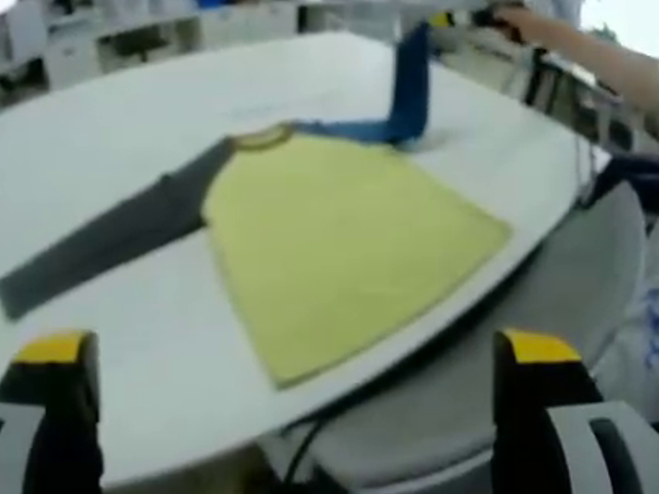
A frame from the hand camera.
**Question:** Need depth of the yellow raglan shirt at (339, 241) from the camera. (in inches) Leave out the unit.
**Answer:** 16.9

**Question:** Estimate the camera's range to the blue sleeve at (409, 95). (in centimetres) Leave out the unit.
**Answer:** 57.8

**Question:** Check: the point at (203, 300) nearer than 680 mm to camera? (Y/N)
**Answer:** Y

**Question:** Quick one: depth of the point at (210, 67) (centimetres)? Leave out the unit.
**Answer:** 90.7

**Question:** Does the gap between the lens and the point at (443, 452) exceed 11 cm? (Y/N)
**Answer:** Y

